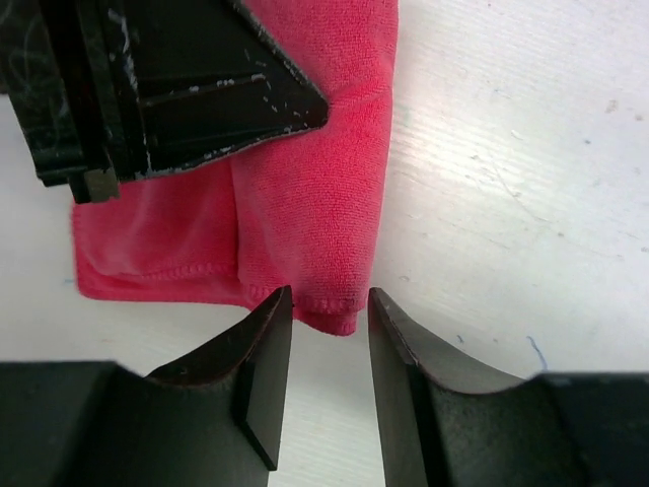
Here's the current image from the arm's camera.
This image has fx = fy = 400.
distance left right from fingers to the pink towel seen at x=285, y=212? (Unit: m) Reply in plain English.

Measured sideways from the fingers, the position of the pink towel is 0.018 m left.

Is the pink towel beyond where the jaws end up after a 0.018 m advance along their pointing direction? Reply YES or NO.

YES

